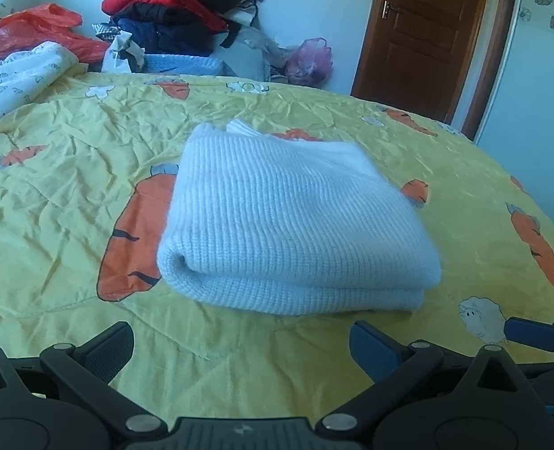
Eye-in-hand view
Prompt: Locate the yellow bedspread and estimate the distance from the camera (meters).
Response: (23, 215), 0.261 metres

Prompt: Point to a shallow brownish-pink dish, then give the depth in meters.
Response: No shallow brownish-pink dish in view.

